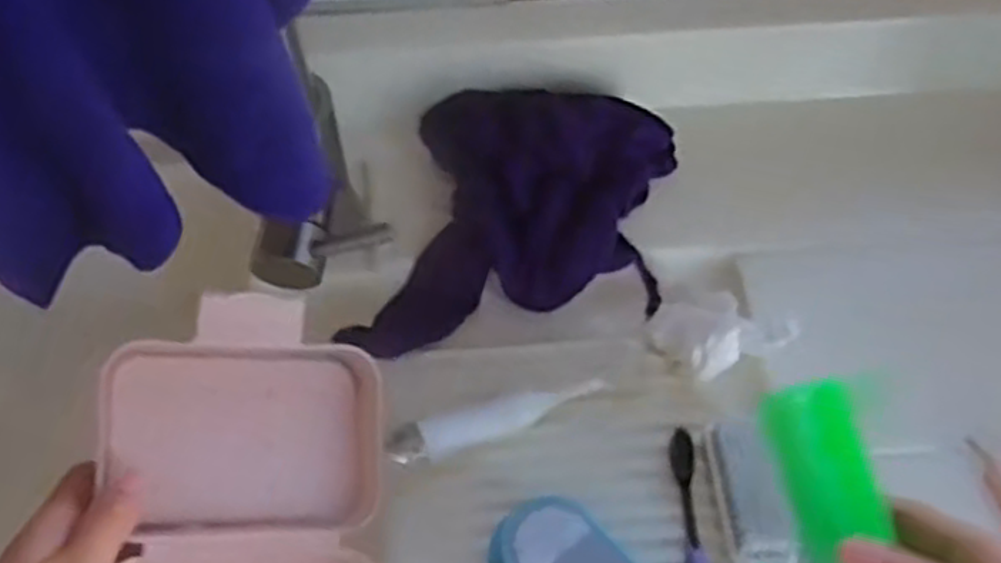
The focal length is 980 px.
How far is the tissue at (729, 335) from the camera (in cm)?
56.6
